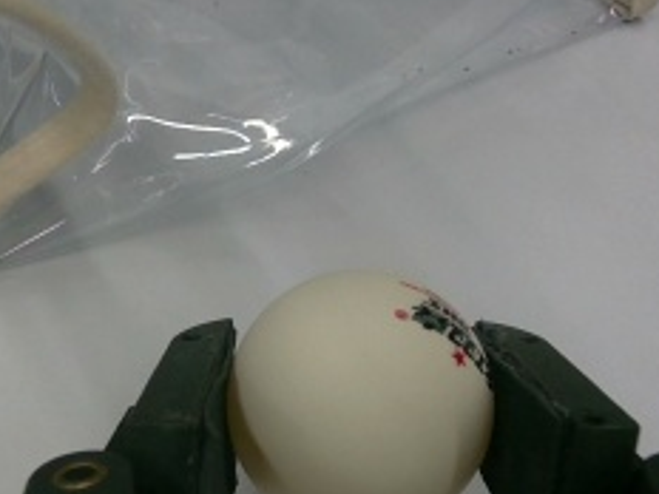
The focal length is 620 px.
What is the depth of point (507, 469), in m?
0.078
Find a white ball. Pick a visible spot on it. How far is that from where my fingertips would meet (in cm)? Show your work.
Where the fingertips would meet: at (351, 370), depth ≈ 11.2 cm
White ball: at (359, 396), depth ≈ 6.7 cm
Forward = object depth − fingertip depth = 6.7 − 11.2 = -4.5 cm
Right of the fingertips ≈ -0.3 cm
Down from the fingertips ≈ 0.0 cm
Total distance = √(forward² + right² + down²) = √((-4.5)² + (-0.3)² + 0.0²) = 4.5 cm
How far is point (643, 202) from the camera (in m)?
0.175
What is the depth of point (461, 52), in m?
0.199
